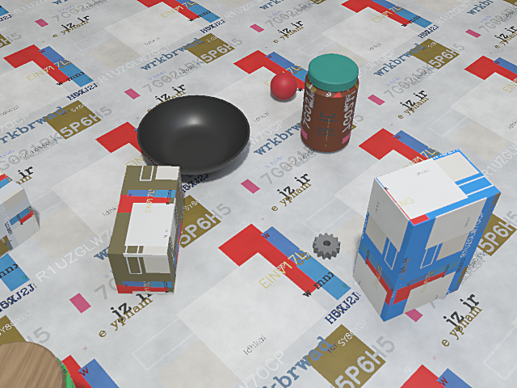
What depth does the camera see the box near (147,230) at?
roughly 656 mm
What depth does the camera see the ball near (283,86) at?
roughly 890 mm
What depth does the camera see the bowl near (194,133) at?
roughly 862 mm
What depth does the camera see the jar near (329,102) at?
roughly 775 mm
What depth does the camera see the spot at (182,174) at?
roughly 784 mm
